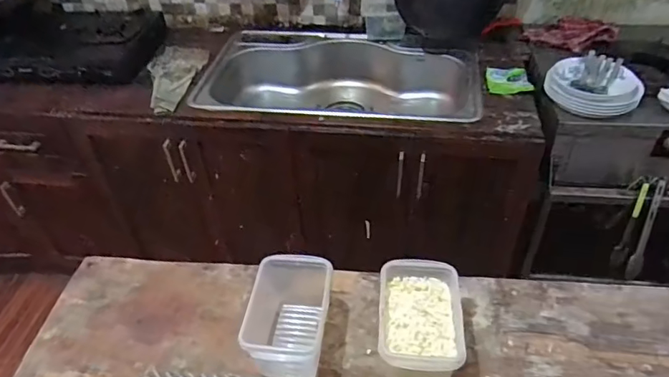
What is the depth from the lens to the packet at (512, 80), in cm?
141.6
